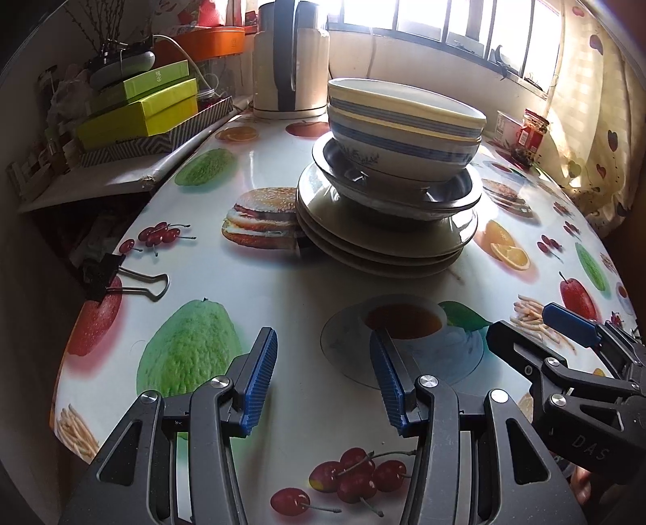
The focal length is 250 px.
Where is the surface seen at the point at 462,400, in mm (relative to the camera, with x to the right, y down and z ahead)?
(47, 43, 65)

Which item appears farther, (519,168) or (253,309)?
(519,168)

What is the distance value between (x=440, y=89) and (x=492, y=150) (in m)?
0.26

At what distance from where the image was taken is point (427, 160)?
0.387ft

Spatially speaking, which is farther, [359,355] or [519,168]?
[519,168]

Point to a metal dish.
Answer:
[452, 200]

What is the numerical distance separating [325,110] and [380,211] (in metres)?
0.38

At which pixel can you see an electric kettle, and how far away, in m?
[289, 61], 0.254 m

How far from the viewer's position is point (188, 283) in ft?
0.52

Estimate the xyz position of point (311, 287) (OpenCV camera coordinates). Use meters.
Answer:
(-0.006, 0.010, 0.162)

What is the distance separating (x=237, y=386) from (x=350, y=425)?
69 mm

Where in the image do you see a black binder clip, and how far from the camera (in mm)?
(109,275), 158 mm

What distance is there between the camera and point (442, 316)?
152 mm

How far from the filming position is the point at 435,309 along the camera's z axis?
0.509 ft

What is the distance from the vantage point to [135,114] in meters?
0.25

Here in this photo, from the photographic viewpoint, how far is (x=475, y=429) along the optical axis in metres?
0.06

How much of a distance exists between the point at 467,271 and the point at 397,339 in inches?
3.56

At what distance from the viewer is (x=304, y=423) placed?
11.0 centimetres

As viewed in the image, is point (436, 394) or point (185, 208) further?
point (185, 208)

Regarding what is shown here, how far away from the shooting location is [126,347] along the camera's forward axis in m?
0.12
